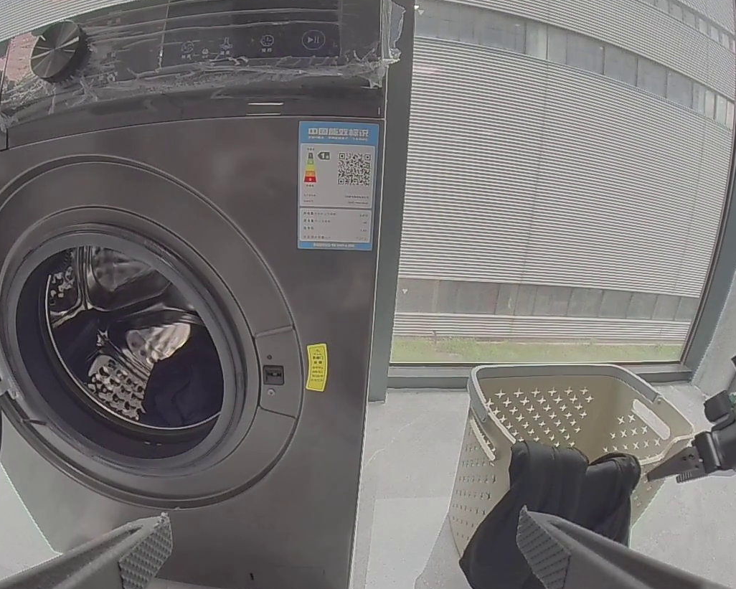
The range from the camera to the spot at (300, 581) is 50.1 cm.
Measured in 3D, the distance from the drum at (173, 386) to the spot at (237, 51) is 48.5 cm.
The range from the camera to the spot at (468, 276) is 120.2 cm.
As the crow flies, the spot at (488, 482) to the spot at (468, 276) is 76.2 cm.
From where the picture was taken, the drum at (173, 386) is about 53.6 cm away.
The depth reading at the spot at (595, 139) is 108.8 cm.
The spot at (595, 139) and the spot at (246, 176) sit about 122.2 cm from each other.
